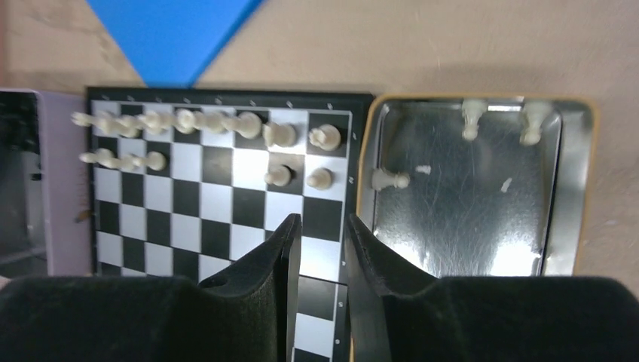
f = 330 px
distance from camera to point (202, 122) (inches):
10.4
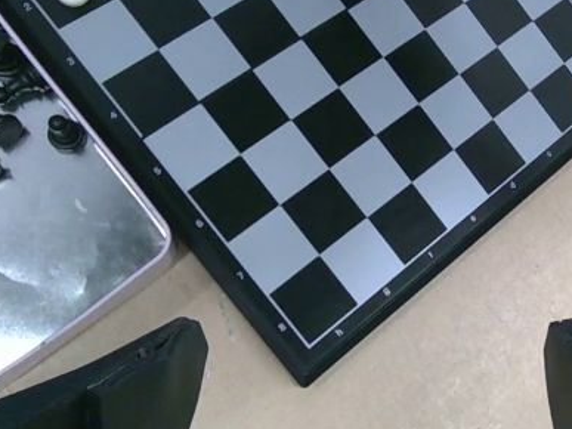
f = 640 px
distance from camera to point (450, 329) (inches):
13.3
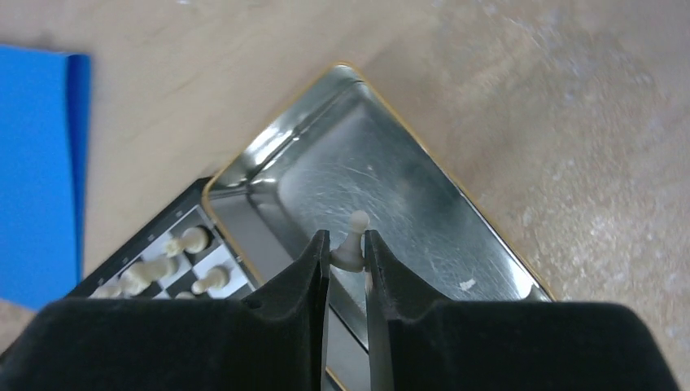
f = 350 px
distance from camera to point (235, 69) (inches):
9.6
